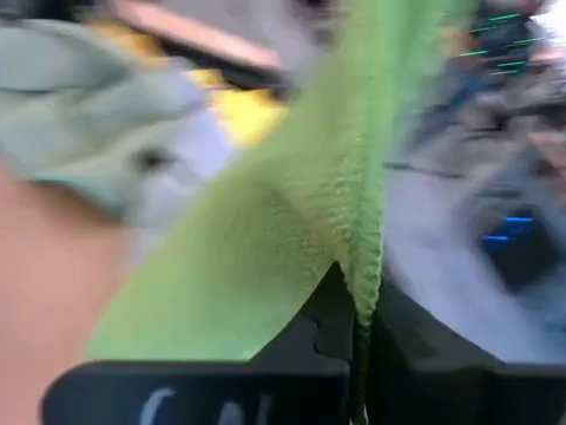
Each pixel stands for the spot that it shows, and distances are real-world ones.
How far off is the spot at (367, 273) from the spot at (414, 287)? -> around 2.07 m
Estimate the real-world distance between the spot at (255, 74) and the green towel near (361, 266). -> around 0.66 m
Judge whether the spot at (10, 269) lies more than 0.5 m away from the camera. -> no
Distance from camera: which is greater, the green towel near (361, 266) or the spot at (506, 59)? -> the spot at (506, 59)
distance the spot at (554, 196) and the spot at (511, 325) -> around 1.02 m
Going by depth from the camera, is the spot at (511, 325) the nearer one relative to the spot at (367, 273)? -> no
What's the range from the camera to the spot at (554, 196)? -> around 2.55 m
